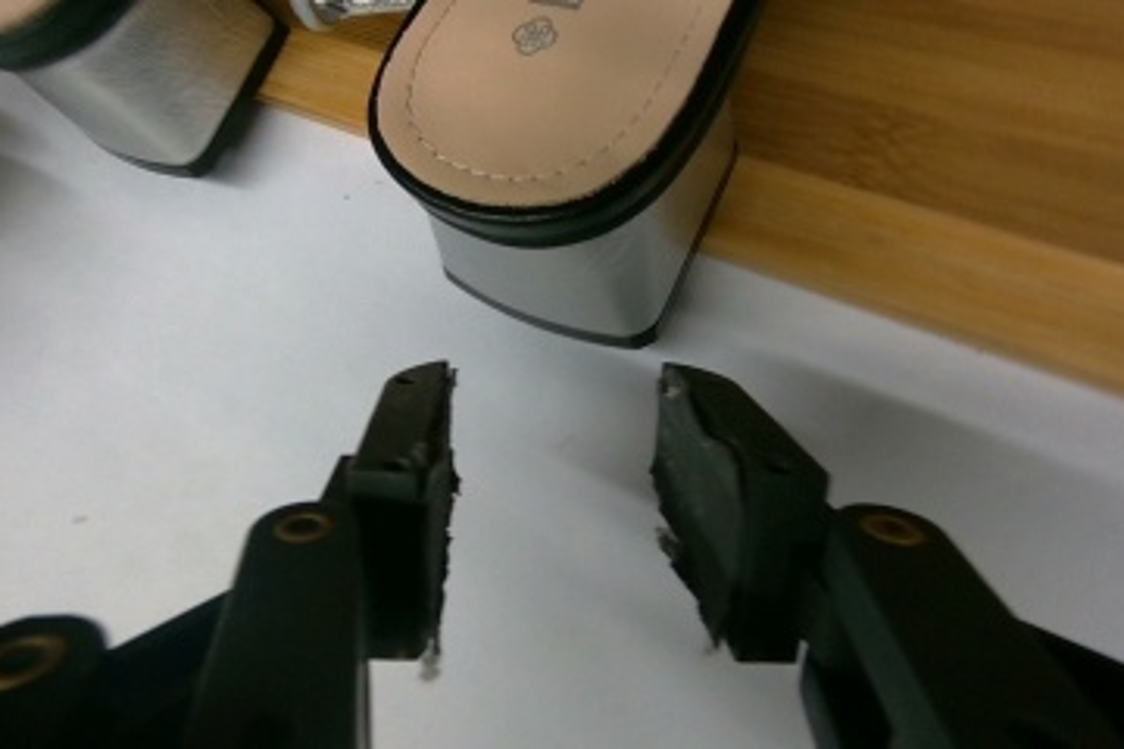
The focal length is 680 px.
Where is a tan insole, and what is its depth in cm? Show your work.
Position in the image: (535, 85)
Edge pixels: (379, 102), (682, 102)
Size in the image = 682 - 379 = 303 px
Actual size: about 4.9 cm
Distance from the camera = focal length * actual size / size in the image = 680 * 4.9 / 303 = 11.0 cm
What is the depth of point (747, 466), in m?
0.072
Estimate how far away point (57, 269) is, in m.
0.205
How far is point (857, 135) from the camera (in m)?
0.141
